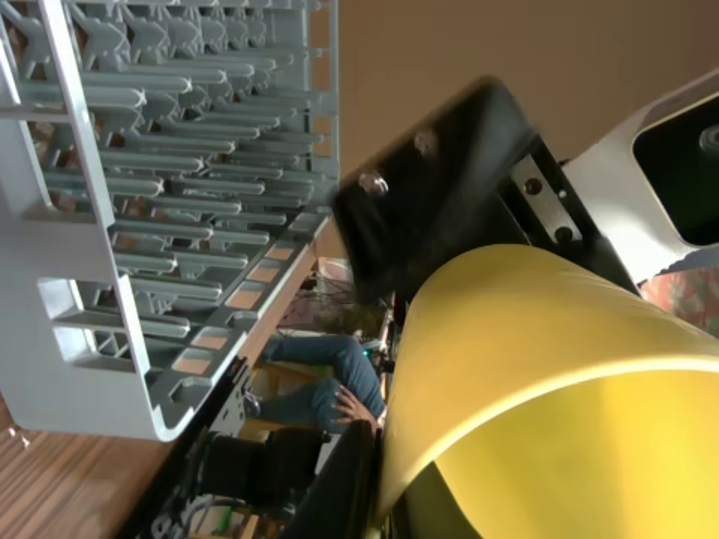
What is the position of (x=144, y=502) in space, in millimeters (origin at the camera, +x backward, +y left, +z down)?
(-473, 205, 223)

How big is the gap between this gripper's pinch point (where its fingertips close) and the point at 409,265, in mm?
64

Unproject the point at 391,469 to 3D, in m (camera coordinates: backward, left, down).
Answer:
(-0.073, -0.005, 0.030)

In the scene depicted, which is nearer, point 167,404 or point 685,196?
point 685,196

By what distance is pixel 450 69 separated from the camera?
2.540 ft

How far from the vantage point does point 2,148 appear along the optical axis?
0.233 metres

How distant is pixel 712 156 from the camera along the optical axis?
138 millimetres

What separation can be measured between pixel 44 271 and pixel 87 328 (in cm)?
3.7

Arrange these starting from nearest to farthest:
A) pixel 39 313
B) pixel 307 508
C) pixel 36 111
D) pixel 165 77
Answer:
pixel 307 508 → pixel 36 111 → pixel 39 313 → pixel 165 77

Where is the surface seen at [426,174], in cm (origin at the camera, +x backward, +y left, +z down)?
(-14.7, -2.0, -2.9)

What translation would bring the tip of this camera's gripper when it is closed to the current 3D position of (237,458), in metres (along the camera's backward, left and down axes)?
(-0.434, 0.135, 0.170)

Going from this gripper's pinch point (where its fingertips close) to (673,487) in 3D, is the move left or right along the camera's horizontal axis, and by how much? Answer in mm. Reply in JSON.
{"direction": "right", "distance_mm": 69}

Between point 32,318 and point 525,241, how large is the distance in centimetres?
26.8

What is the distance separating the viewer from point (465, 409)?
70 mm

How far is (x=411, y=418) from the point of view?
0.256 feet

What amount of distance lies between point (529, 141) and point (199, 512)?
1.690ft

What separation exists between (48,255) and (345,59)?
64.9 cm

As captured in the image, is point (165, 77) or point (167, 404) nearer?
point (167, 404)

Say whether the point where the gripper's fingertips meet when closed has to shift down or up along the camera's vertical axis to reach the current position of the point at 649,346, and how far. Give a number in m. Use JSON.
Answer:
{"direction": "up", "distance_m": 0.023}

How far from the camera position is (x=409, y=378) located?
3.53 inches

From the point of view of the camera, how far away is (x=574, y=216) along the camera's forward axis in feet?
0.522

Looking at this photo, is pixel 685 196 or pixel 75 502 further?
pixel 75 502

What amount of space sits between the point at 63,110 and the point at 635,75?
30.90 inches

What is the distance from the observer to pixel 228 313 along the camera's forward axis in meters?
0.454

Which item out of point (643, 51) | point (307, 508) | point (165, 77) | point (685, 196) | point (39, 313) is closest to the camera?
point (307, 508)

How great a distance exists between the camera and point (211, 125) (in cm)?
44.7

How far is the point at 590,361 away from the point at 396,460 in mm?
32
